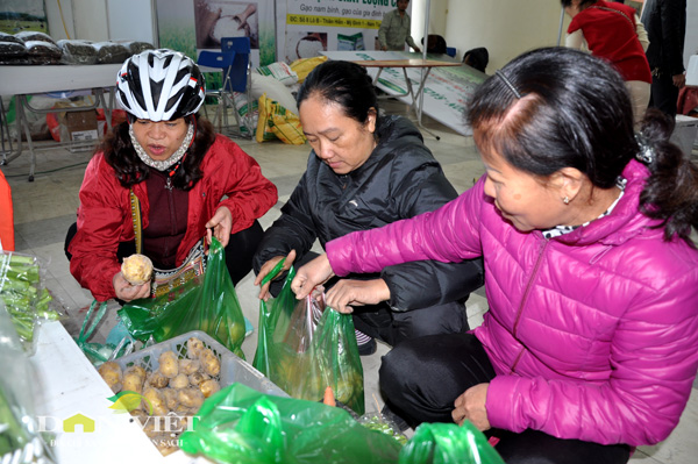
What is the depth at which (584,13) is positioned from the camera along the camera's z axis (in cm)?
368

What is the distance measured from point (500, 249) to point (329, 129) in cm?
63

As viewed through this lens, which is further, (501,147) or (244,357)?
(244,357)

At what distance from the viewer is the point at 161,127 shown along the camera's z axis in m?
1.76

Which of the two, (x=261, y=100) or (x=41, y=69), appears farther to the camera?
(x=261, y=100)

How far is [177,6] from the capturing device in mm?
7457

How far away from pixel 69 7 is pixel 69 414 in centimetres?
813

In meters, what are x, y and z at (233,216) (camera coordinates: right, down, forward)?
(-0.44, -0.06, 2.02)

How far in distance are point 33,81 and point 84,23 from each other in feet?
12.6

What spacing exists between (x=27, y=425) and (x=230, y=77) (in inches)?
243

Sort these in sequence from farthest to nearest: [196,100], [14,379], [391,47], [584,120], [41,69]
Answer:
[391,47], [41,69], [196,100], [584,120], [14,379]

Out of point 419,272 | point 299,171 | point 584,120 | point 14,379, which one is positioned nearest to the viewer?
point 14,379

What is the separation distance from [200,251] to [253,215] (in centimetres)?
25

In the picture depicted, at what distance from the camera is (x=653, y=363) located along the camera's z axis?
3.16 ft

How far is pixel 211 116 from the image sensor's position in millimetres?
7766

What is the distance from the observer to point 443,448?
0.58 m

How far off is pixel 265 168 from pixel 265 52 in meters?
4.31

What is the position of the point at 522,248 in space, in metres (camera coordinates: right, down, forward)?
(0.37, 0.04, 1.14)

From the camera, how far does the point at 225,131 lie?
6863 mm

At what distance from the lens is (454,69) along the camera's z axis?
29.7ft

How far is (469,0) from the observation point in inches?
481

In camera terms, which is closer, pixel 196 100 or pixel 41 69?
pixel 196 100

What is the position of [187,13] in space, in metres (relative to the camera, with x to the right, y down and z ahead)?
(-2.31, -3.13, 7.60)
